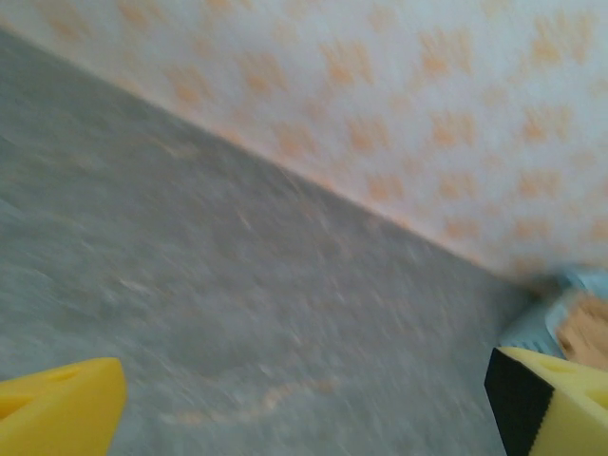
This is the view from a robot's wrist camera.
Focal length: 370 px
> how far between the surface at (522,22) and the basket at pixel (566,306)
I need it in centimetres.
roughly 38.7 cm
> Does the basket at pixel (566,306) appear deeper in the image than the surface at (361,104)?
yes
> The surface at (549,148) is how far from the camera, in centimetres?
roughly 41.9 cm
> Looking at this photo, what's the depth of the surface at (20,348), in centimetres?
roughly 29.0 cm
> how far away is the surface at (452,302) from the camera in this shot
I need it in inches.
roughly 21.1 in
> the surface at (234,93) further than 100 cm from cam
no
